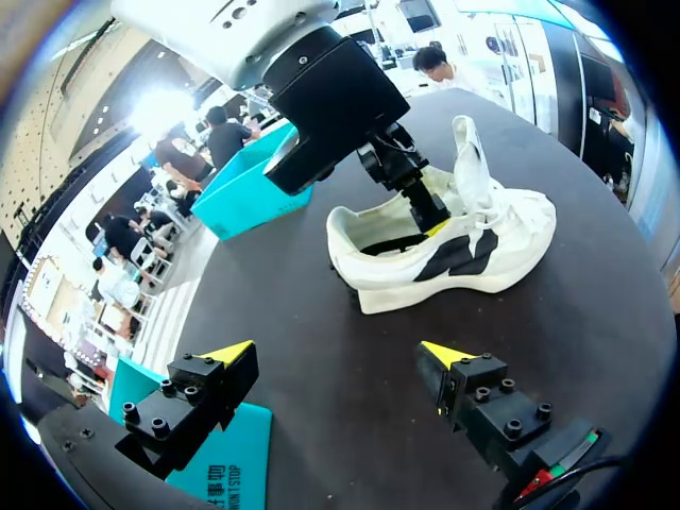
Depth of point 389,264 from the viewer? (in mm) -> 202 millimeters.
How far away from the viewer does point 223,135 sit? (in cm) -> 156.4 centimeters.
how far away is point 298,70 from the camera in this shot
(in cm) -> 9.2 centimeters.
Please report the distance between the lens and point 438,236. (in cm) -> 18.3 centimeters.
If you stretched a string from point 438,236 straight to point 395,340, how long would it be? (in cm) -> 12.3 centimeters.
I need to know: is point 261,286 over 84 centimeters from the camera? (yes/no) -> No.
